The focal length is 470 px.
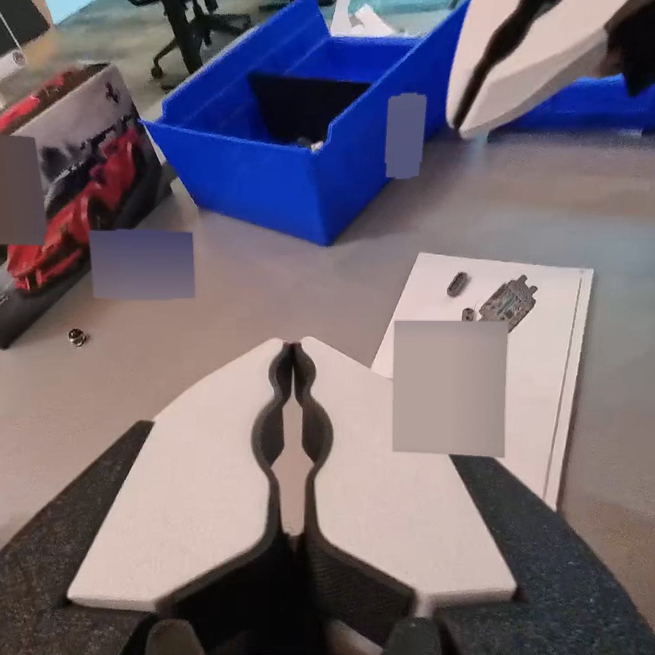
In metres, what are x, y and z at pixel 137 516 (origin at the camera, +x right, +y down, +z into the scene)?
(-0.031, 0.031, 0.071)

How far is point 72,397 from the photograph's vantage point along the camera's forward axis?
37.7 cm

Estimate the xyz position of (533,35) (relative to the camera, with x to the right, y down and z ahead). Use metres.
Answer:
(0.078, -0.109, 0.203)

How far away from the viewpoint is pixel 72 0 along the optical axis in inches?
172.96

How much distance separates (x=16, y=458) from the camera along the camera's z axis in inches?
13.49

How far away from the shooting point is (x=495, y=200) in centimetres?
44.4

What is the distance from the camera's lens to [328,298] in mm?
400

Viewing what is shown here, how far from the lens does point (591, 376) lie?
30.7 centimetres

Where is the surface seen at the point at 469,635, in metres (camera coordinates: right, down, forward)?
(0.018, 0.039, 0.057)

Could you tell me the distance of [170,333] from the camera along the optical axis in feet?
1.335

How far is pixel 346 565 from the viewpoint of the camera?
6.5 cm

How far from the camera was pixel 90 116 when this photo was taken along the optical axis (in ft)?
1.511
